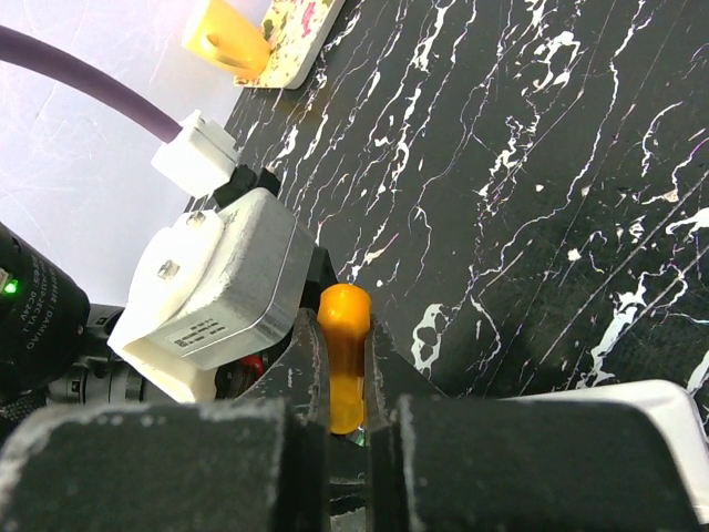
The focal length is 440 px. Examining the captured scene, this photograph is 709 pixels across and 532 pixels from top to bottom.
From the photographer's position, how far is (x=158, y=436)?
0.113 feet

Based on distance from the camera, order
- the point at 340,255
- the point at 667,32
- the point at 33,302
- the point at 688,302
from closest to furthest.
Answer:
1. the point at 33,302
2. the point at 688,302
3. the point at 667,32
4. the point at 340,255

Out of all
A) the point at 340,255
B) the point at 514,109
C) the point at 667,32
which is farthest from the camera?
the point at 340,255

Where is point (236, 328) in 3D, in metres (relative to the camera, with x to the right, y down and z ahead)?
(-0.035, 0.016, 0.123)

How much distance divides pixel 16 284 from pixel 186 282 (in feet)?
0.202

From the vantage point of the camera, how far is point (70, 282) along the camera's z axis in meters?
0.165

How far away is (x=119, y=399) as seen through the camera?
17.4 centimetres

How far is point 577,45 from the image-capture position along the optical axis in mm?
264

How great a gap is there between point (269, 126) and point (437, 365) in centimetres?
41.1

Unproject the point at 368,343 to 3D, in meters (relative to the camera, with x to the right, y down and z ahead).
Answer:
(0.002, 0.019, 0.115)

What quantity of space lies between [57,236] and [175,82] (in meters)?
0.290

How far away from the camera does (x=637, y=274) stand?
199 mm

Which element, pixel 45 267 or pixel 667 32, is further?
pixel 667 32

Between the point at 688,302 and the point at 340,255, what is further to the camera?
the point at 340,255

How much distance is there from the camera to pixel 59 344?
157mm

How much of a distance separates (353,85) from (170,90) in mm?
370

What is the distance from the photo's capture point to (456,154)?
0.306 m

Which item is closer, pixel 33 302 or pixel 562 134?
pixel 33 302

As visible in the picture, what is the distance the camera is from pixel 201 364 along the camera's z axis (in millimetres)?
142

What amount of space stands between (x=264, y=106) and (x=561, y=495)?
625mm

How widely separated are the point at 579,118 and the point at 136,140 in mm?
627

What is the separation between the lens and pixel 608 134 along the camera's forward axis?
0.759 ft

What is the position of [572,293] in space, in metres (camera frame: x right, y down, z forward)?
(0.108, 0.011, 0.218)
